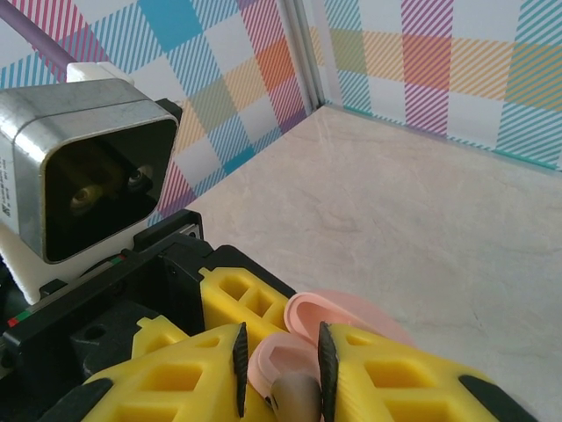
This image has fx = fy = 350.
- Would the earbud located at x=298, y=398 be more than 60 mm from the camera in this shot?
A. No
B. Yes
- B
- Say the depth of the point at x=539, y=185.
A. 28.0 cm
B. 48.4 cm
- B
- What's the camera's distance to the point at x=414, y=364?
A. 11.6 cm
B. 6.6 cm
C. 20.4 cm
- B
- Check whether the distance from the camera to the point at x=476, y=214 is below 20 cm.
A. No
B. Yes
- A
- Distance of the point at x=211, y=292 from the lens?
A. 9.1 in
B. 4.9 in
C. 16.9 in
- B
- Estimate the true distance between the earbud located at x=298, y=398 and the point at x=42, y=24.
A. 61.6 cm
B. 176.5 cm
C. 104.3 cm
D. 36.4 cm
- A
